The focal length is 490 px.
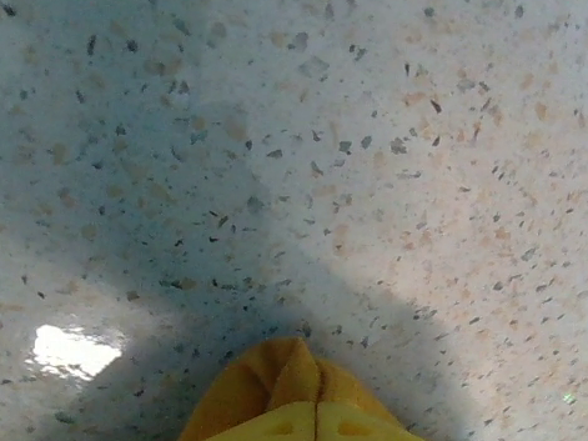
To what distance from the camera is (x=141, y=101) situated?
84mm

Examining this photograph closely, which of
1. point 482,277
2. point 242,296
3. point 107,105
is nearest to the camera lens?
point 107,105

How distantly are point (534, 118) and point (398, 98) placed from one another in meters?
0.04

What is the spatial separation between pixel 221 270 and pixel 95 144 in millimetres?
34

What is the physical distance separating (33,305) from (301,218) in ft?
0.18

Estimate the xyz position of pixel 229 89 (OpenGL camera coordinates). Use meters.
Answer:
(-0.011, 0.023, -0.088)

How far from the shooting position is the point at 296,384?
0.324 ft

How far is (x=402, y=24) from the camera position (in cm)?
9.4

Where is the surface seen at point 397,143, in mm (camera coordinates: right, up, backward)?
(22, 16, -103)

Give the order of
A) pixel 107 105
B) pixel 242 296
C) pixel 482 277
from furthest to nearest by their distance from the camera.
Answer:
pixel 482 277
pixel 242 296
pixel 107 105

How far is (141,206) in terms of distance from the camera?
0.298 feet

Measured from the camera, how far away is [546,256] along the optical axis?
0.13 meters

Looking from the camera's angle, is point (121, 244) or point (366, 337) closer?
point (121, 244)

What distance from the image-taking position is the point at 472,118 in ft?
0.35

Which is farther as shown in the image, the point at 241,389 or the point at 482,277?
the point at 482,277

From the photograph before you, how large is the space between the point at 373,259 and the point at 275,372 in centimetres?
3.4

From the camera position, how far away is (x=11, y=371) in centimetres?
9.5

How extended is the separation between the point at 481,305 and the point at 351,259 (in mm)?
44

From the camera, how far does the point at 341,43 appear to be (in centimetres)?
9.2

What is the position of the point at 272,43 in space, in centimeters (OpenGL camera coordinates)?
(-0.4, 3.1, -8.8)

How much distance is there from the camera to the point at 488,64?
0.10 m

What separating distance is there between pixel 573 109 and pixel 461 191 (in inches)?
1.33

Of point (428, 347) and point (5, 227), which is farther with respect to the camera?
point (428, 347)
